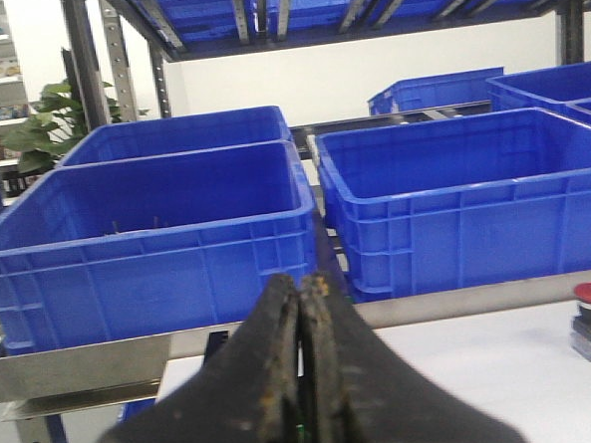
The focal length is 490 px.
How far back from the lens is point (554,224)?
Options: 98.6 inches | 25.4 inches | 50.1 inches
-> 25.4 inches
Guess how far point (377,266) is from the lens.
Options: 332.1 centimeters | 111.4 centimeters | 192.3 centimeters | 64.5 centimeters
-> 64.5 centimeters
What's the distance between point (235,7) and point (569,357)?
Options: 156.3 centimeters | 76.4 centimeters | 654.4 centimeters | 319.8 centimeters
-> 156.3 centimeters
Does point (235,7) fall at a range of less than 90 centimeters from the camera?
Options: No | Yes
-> No
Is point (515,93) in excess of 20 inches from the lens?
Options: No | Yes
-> Yes
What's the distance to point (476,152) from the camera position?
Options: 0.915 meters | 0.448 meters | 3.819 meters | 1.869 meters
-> 0.915 meters
